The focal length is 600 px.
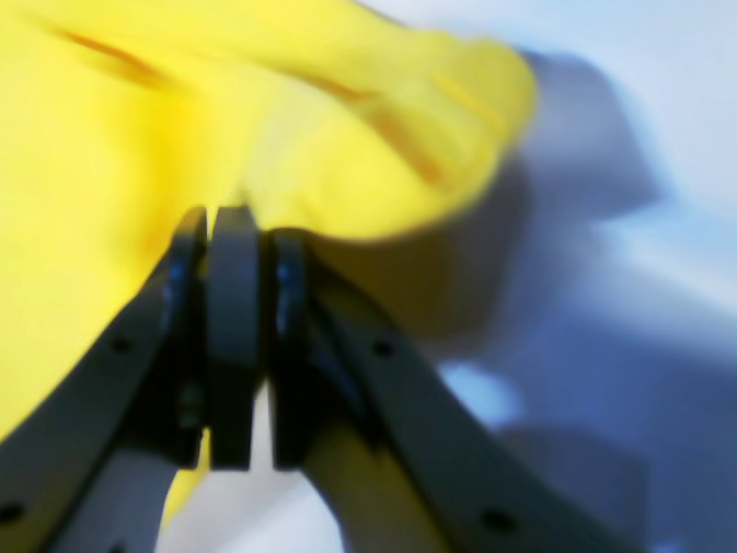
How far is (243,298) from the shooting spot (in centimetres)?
8.8

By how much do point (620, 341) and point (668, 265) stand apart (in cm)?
1.8

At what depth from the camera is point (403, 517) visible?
6.5 cm

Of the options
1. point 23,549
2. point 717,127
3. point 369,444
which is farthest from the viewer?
point 717,127

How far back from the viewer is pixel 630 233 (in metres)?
0.13

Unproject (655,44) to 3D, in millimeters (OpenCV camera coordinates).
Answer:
(50, -42, 122)

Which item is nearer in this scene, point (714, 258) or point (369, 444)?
point (369, 444)

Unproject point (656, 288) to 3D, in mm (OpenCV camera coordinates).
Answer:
(56, 3, 132)

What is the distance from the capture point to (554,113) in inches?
5.22

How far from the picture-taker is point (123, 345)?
79 millimetres

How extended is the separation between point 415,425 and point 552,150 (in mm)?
83

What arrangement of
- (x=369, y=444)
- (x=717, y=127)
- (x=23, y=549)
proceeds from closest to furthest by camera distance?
(x=23, y=549) → (x=369, y=444) → (x=717, y=127)

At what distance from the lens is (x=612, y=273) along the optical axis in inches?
5.32

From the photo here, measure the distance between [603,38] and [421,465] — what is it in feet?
0.32

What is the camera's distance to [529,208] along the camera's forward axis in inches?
5.45

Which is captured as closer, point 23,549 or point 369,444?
point 23,549

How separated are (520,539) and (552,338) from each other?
9.1cm

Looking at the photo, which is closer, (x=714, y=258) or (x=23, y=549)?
(x=23, y=549)

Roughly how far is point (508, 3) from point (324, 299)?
78 mm

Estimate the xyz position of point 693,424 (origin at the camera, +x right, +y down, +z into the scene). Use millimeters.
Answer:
(64, 30, 135)

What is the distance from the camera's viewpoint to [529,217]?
13.9cm

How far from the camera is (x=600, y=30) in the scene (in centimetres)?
12.6

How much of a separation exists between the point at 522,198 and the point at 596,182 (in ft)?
0.05
